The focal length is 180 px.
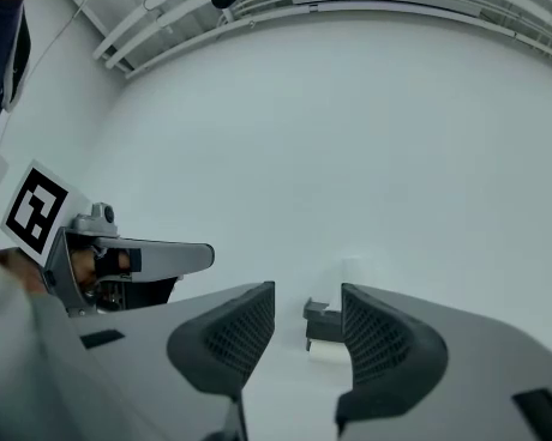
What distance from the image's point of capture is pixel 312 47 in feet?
1.99

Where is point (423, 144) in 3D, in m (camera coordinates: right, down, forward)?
(0.407, -0.206, 0.372)

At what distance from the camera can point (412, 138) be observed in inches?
15.22

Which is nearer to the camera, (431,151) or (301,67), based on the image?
(431,151)

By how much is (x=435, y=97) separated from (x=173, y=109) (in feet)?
3.83

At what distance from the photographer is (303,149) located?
494 millimetres

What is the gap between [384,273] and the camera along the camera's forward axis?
1.187 feet

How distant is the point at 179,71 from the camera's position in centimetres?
94.9

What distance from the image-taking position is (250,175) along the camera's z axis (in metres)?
0.53

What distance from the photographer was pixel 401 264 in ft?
1.16

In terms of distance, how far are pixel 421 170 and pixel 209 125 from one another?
2.484 ft

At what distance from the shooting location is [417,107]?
0.39m

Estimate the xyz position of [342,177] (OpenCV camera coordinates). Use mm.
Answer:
(171, -109, 438)

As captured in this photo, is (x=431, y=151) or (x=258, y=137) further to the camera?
(x=258, y=137)

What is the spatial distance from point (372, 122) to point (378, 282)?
0.45 meters

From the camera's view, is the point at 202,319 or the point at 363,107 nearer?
the point at 202,319

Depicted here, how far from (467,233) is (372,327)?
471 millimetres
